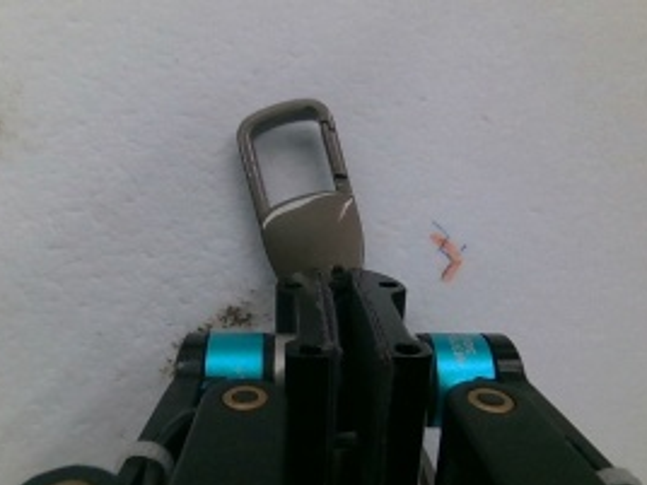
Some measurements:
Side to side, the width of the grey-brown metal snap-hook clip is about 2.1 cm.
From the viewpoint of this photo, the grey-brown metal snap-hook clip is 9.5 cm away.
